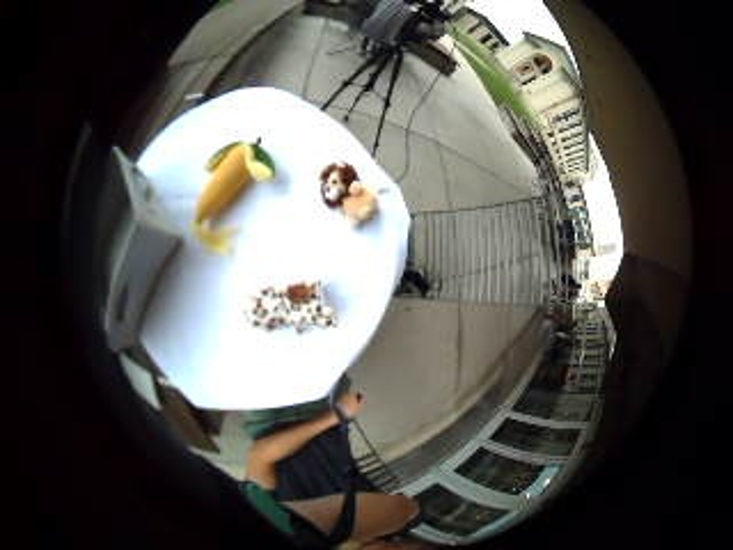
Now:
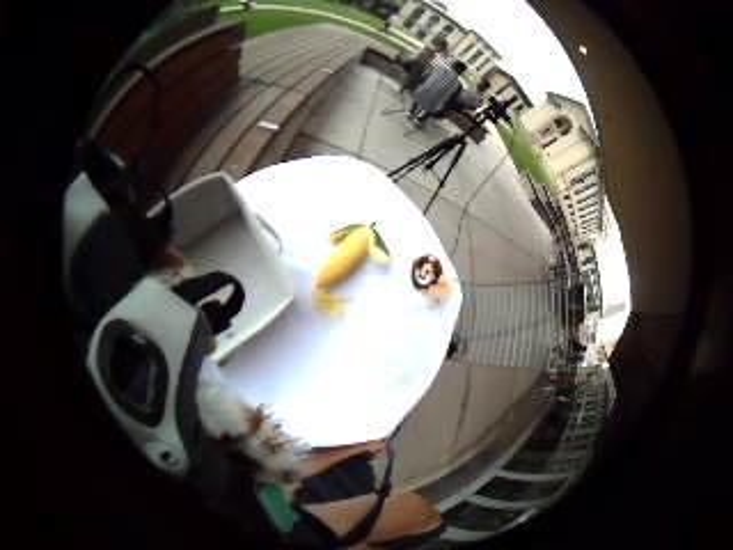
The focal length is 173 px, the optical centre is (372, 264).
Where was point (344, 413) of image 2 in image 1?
[262, 372]
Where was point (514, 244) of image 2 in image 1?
[495, 177]
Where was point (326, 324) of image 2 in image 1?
[219, 267]
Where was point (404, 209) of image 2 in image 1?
[313, 120]
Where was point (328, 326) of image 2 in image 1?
[222, 269]
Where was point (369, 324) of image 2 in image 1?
[269, 259]
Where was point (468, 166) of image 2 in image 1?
[439, 99]
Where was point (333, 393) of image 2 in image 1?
[243, 348]
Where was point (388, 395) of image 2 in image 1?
[310, 347]
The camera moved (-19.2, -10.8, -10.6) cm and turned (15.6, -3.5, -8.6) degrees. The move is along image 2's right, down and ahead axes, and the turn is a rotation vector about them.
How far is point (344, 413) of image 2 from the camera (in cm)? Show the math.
Match in image 1: (262, 372)
Lens distortion: too large to triangulate
Depth by eye ≈ 35.0 cm
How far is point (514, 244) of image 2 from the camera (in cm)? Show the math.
Match in image 1: (495, 177)
Lens distortion: too large to triangulate
Depth by eye ≈ 240.8 cm
